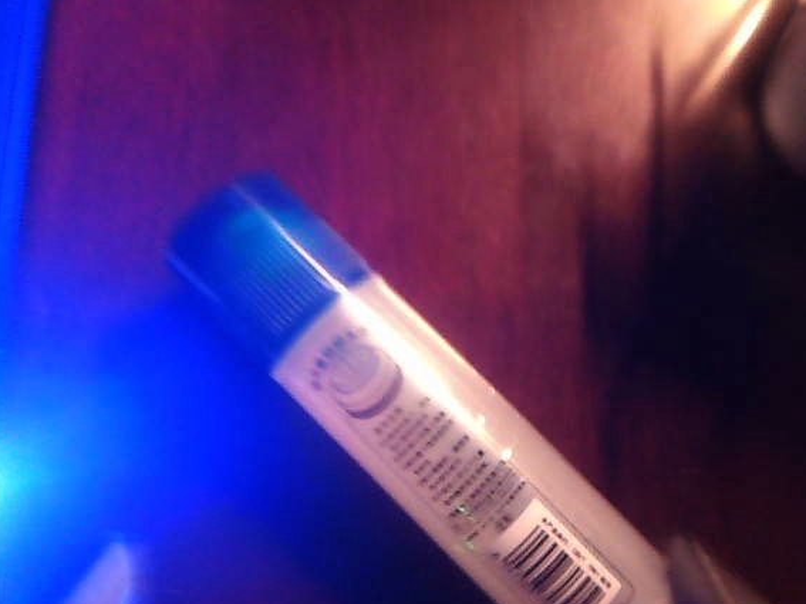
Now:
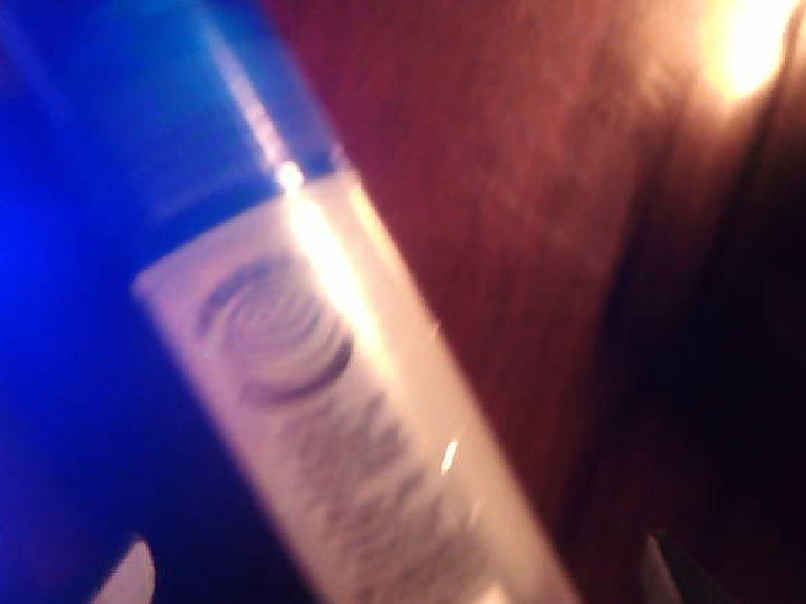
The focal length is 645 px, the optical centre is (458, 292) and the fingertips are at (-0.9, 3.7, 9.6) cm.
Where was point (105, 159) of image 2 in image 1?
[237, 311]
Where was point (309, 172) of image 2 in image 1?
[351, 282]
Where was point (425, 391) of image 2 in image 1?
[456, 388]
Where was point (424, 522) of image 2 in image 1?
[475, 463]
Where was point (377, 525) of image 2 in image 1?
[447, 471]
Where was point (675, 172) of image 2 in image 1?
[603, 204]
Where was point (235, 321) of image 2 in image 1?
[332, 375]
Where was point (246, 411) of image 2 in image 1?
[352, 426]
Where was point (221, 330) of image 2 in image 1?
[326, 382]
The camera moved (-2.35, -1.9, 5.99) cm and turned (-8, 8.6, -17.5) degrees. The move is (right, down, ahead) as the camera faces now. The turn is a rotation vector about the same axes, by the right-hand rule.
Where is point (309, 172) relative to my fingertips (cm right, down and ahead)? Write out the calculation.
Match in image 1: (351, 282)
Lens distortion: small
Corrected for the turn = (351, 282) rotated by (8, -8.6, 17.5) degrees = (270, 141)
Parallax in x = 270 - 309 = -39 px
Pixels from centre = 270 - 458 = -188 px
Depth = (focal length · move right - pixels from centre · move ahead) / parallax = (645 · (-2.35) - (-188) · 5.99) / (-39) = (-1515.75 - (-1126.12)) / (-39) = -389.63 / (-39) = 10.0 cm
Right of the camera = (x - centre x) · depth / focal length = (309 - 458) · 10.0 / 645 = -2.3 cm
Down from the camera = (y - centre y) · depth / focal length = (172 - 292) · 10.0 / 645 = -1.9 cm
Offset = (right, down, depth) - fingertips = (-2.3, -1.9, 10.0) - (-0.9, 3.7, 9.6) = (-1.4, -5.6, 0.4) cm
Between the fingers? no
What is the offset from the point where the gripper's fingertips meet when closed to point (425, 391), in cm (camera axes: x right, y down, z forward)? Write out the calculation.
Match in image 1: (456, 388)
Lens distortion: small
Corrected for the turn = (456, 388) rotated by (8, -8.6, 17.5) degrees = (345, 279)
Parallax in y = 279 - 391 = -112 px
Pixels from centre = 279 - 292 = -13 px
Depth = (focal length · move down - pixels from centre · move ahead) / parallax = (645 · (-1.9) - (-13) · 5.99) / (-112) = (-1225.5 - (-77.87)) / (-112) = -1147.63 / (-112) = 10.2 cm
Right of the camera = (x - centre x) · depth / focal length = (425 - 458) · 10.2 / 645 = -0.5 cm
Down from the camera = (y - centre y) · depth / focal length = (391 - 292) · 10.2 / 645 = 1.6 cm
Offset = (right, down, depth) - fingertips = (-0.5, 1.6, 10.2) - (-0.9, 3.7, 9.6) = (0.4, -2.1, 0.6) cm
Between the fingers? no
